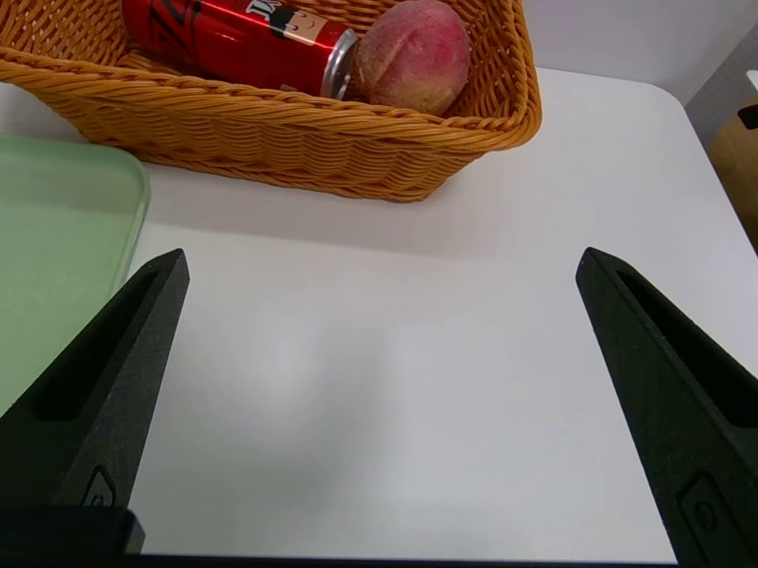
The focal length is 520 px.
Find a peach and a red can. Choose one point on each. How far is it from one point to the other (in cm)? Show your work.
Peach: at (415, 54), depth: about 29.8 cm
Red can: at (238, 39), depth: about 32.4 cm
Difference in the image plane: about 11.0 cm
Depth difference = 32.4 - 29.8 = 2.6 cm
Distance = sqrt(difference in the image plane^2 + depth difference^2) = sqrt(11.0^2 + 2.6^2) = 11.3 cm
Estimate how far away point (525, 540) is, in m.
0.235
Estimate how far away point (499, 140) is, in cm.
25.3
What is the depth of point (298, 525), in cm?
22.6
